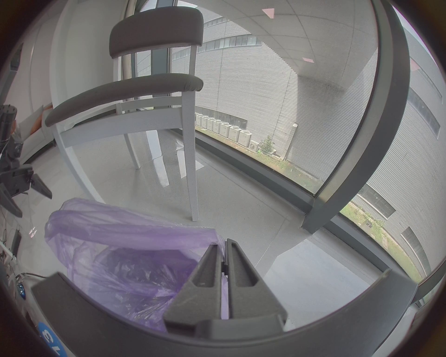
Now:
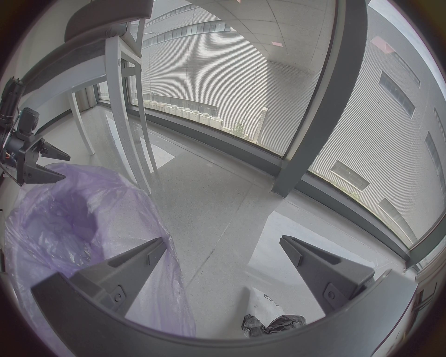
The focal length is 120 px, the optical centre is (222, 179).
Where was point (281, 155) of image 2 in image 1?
[314, 192]
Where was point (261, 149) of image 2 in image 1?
[296, 185]
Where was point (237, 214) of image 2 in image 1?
[271, 246]
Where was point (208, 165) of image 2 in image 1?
[248, 196]
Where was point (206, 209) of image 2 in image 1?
[246, 239]
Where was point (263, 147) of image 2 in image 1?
[298, 183]
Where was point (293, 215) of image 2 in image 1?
[316, 251]
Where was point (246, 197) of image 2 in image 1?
[280, 232]
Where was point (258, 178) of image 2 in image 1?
[291, 213]
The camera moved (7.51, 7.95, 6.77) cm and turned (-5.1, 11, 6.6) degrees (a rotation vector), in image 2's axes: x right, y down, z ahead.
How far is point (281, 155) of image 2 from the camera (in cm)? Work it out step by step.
Match in image 1: (314, 192)
Lens distortion: too large to triangulate
Depth ≈ 48.9 cm
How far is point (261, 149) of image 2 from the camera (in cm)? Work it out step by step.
Match in image 1: (296, 185)
Lens distortion: too large to triangulate
Depth ≈ 52.6 cm
